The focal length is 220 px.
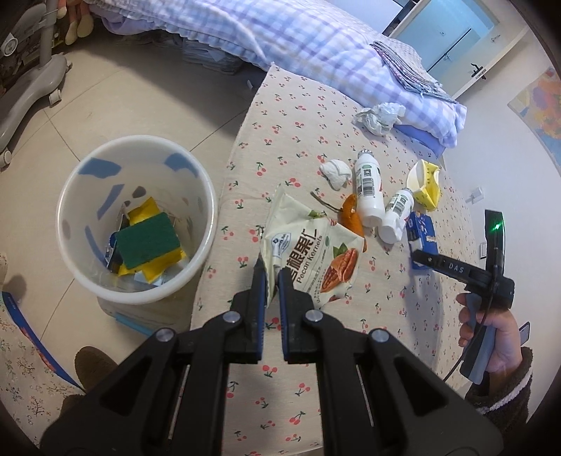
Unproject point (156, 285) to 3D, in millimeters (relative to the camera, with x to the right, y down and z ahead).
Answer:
(-174, 97, 283)

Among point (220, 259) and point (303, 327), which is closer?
point (303, 327)

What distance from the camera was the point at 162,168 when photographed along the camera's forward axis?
0.25 meters

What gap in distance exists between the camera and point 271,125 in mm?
280

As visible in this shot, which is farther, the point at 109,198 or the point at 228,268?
the point at 109,198

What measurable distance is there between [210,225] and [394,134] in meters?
0.44

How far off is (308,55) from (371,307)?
513 mm

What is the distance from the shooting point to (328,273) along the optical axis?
0.15 metres

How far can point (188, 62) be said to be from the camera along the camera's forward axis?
0.70m

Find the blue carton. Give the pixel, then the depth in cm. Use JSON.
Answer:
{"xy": [423, 233], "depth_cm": 27.4}

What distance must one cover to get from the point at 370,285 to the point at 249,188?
181 millimetres

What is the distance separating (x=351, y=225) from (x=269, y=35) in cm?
49.0

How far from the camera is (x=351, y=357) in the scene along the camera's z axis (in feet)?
0.18

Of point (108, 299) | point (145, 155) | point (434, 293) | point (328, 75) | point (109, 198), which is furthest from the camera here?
point (328, 75)

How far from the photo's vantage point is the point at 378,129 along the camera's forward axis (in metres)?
0.33

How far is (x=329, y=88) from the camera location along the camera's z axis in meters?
0.37

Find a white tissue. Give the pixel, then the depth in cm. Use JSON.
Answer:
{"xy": [336, 173], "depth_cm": 25.6}

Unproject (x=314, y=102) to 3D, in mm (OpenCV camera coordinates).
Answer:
(74, -204, 330)

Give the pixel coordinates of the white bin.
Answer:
(84, 267)

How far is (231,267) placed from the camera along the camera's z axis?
0.19 metres
